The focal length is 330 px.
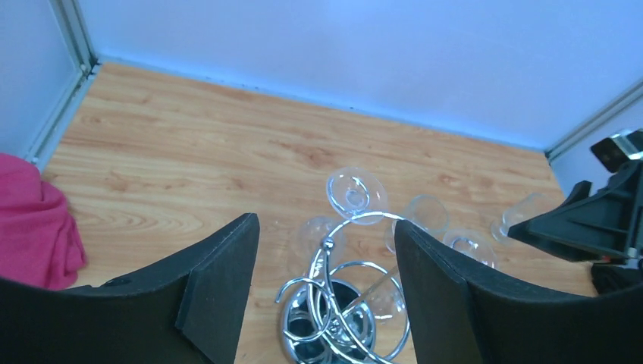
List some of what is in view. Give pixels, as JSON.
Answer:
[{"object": "rack", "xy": [345, 303]}]

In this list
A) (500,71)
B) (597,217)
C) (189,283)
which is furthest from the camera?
(500,71)

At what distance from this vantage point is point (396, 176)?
70.1 centimetres

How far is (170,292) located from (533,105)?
94.7 centimetres

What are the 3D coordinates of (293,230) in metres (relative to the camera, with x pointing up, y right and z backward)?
(-0.077, -0.059, -0.562)

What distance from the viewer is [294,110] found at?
719mm

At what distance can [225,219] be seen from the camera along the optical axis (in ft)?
1.758

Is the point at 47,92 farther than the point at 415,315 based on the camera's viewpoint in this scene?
Yes

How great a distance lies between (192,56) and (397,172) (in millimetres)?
493

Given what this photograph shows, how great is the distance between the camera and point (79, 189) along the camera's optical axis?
0.492 meters

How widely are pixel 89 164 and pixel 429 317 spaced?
59.1cm

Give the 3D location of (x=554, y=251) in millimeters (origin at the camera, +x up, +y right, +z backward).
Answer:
(-77, 265, -377)

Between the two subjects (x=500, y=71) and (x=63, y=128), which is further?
(x=500, y=71)

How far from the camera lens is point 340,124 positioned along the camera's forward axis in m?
0.738

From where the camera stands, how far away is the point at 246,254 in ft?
0.426

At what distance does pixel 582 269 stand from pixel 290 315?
66.7 centimetres

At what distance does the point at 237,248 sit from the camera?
0.118m

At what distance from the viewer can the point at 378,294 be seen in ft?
1.749
